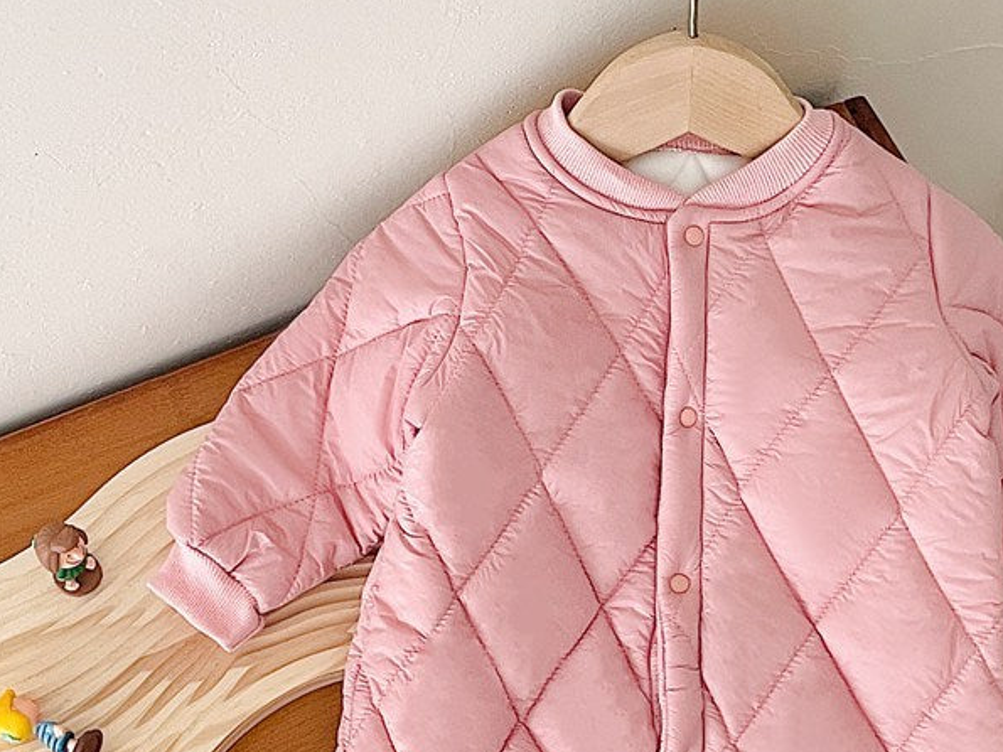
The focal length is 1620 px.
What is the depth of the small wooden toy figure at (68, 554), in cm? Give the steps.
Edge pixels: (51, 524), (85, 595)
Real size ≈ 4.9 cm
Apparent size = √((85 - 51)² + (595 - 524)²) = 79 px
Depth = focal length × real size / apparent size = 1620 × 4.9 / 79 = 100.5 cm
